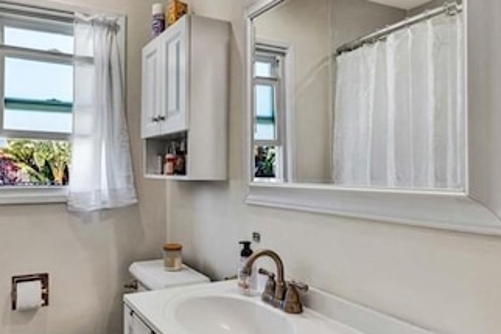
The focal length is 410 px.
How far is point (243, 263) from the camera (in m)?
1.44
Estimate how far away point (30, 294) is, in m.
2.04
